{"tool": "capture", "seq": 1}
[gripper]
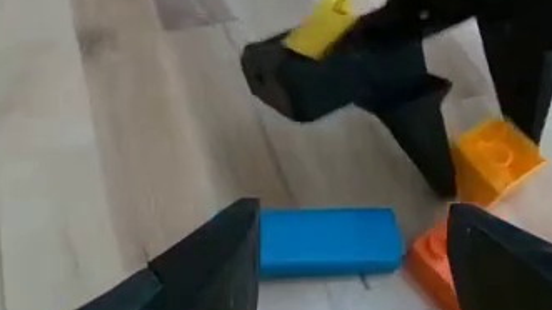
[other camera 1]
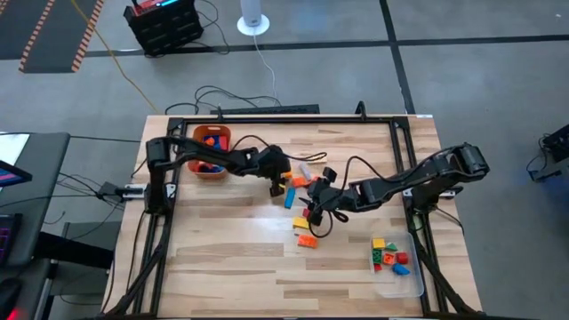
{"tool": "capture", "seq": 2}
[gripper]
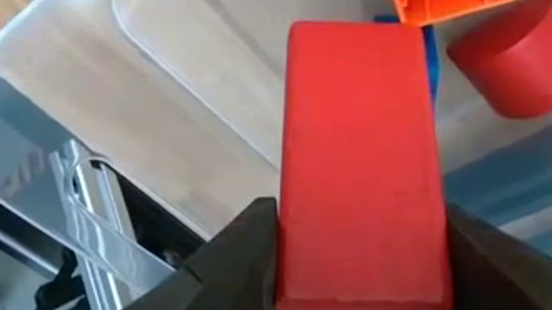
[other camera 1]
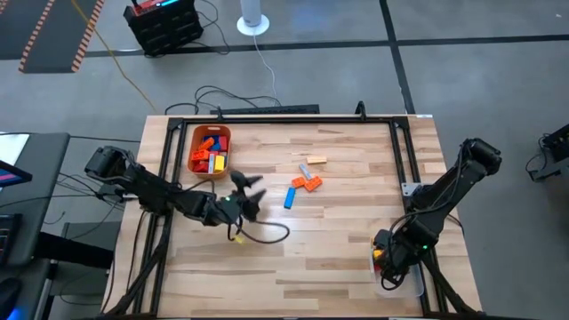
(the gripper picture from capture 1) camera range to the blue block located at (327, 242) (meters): 0.22
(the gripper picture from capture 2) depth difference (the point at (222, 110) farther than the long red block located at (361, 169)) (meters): 0.13
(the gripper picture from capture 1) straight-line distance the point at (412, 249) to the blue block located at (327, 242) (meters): 0.04
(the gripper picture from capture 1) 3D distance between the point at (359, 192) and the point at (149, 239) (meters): 0.09
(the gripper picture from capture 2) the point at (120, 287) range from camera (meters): 0.23
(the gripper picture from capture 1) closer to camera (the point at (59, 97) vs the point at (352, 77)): point at (352, 77)
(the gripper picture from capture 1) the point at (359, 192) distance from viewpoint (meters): 0.25
